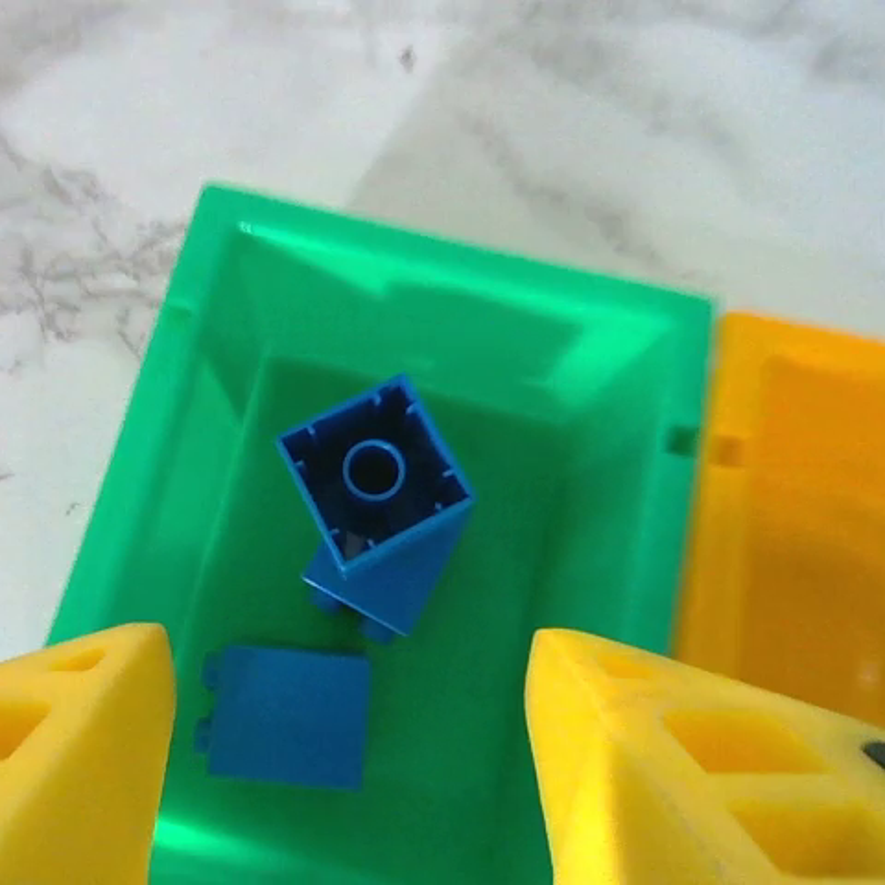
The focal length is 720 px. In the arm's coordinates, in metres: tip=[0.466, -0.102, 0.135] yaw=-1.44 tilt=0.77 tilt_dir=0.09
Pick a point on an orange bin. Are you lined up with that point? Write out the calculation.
Orange bin: at (817, 535)
Going straight down, the gripper lands at: (337, 646)
Offset right in the image ≈ 0.150 m
Offset up in the image ≈ 0.034 m
Image right, in the arm's axes = (cos(yaw), sin(yaw)) = (cos(-1.44), sin(-1.44)) = (0.130, -0.991)
Image up, in the arm's axes = (-sin(yaw), cos(yaw)) = (0.991, 0.130)
Move = offset right * image right + offset up * image up = 0.150 * (0.130, -0.991) + 0.034 * (0.991, 0.130) = (0.053, -0.144) m
Target = tip + move = (0.466, -0.102) + (0.053, -0.144) = (0.519, -0.246) m
Length of the move = sqrt(0.053^2 + (-0.144)^2) = 0.153 m
Lined up (within 0.02 m)? 0.153 >= 0.02, so no
